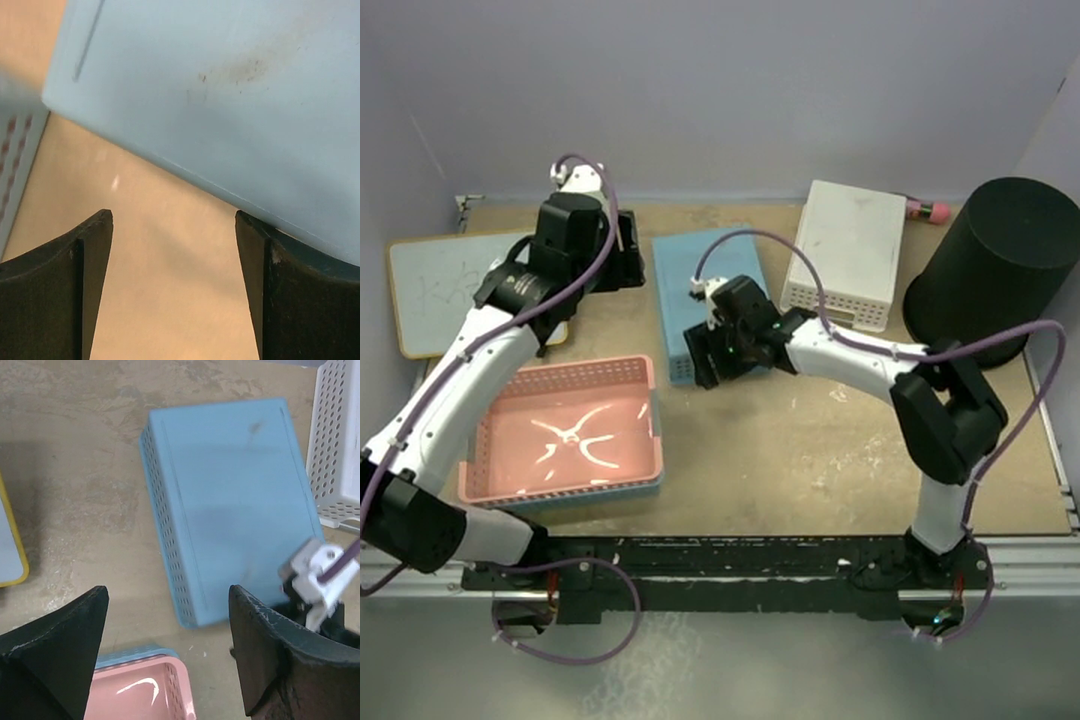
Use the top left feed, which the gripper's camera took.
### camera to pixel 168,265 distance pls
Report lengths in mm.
About 217 mm

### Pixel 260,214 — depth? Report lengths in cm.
About 11.2 cm

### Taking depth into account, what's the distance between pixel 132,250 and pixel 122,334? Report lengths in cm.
About 8.0 cm

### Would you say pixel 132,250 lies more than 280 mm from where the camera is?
No

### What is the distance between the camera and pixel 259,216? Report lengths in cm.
About 11.3 cm

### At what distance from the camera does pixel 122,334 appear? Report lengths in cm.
About 24.2 cm

